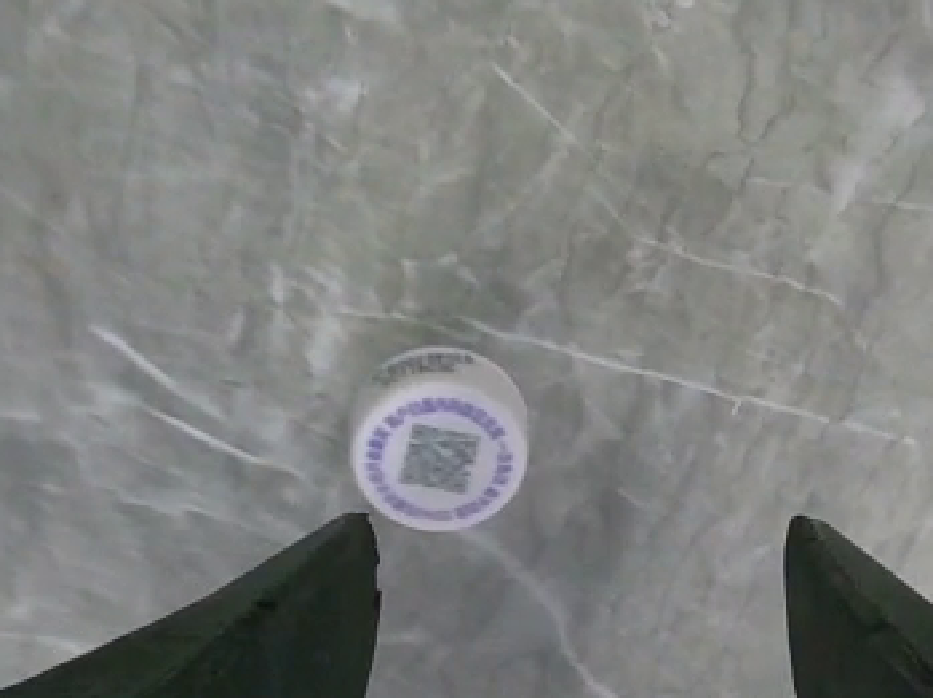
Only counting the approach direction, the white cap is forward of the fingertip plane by 2.7 centimetres.
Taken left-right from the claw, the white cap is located 2.3 centimetres left.
